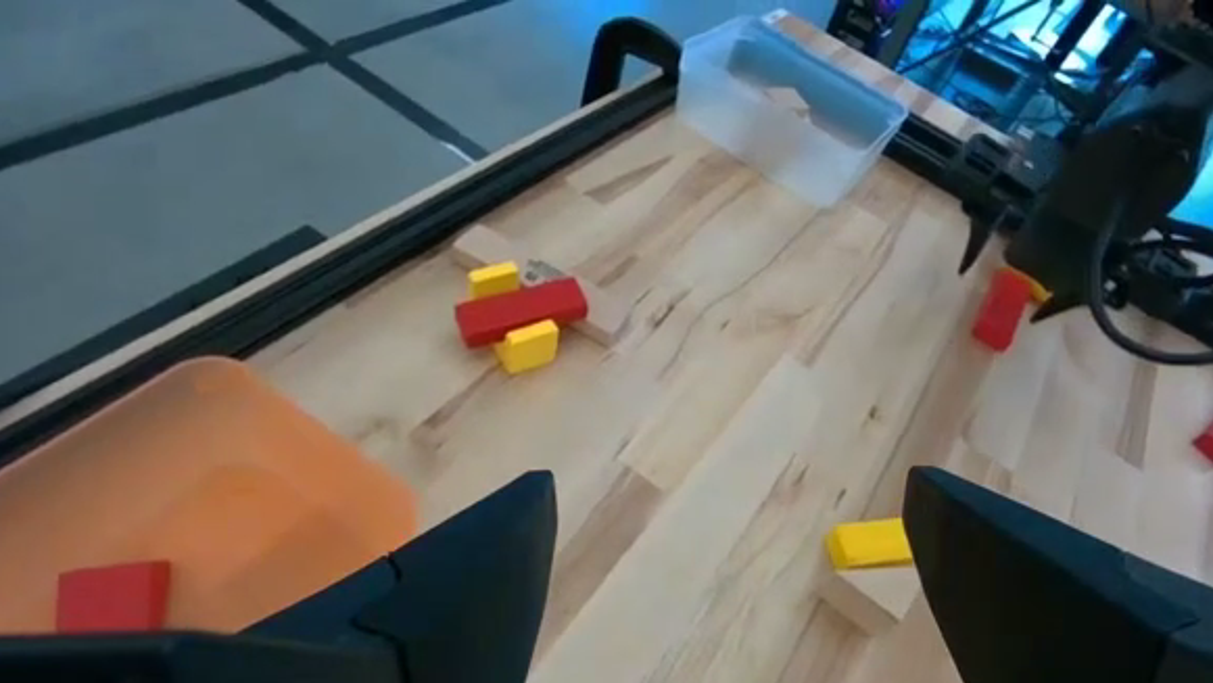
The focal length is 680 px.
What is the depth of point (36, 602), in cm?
27.4
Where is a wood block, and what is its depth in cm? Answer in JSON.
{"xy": [483, 247], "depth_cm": 44.3}
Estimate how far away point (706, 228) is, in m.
0.538
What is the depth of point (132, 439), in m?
0.282
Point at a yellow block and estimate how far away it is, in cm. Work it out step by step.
Location: (529, 345)
Edges: (499, 357), (557, 338)
Size in pixels = sqrt((557 - 499)^2 + (357 - 338)^2) = 61 px
Physical size: about 3.5 cm
Distance = focal length * physical size / size in pixels = 680 * 3.5 / 61 = 39.0 cm
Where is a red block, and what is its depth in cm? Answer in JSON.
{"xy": [111, 596], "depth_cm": 26.5}
